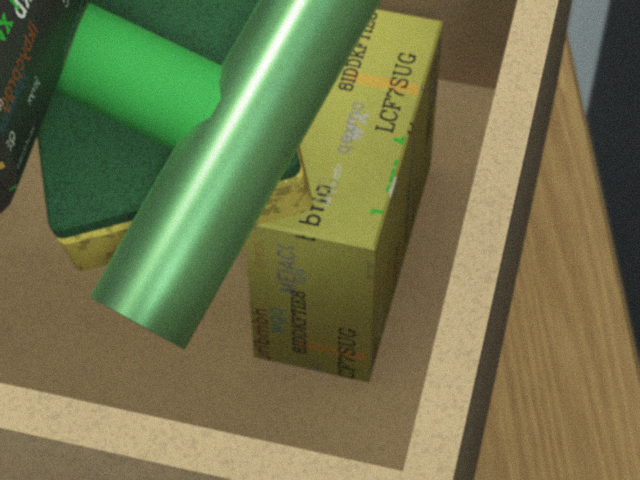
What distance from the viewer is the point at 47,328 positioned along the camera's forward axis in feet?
1.565

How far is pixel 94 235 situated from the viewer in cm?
40.0

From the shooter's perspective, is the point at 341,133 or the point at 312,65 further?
the point at 341,133

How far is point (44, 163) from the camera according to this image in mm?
405

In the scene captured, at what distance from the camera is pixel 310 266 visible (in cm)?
42.3

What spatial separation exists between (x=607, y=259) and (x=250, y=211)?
16.5 centimetres

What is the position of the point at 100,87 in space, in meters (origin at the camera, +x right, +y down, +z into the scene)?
(-0.055, -0.038, 0.384)

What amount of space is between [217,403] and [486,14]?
159mm

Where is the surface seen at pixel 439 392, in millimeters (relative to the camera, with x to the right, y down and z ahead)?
(21, 27, 269)

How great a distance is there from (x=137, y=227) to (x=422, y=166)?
0.141 metres

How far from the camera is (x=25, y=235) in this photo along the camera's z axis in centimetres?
49.9

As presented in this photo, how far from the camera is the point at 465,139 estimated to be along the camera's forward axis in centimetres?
52.2

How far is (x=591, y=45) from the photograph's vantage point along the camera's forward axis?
1492 mm

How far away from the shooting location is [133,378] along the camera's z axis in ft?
1.529

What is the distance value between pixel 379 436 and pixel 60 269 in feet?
0.388

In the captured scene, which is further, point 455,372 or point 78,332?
point 78,332

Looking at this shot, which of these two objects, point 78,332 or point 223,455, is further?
point 78,332
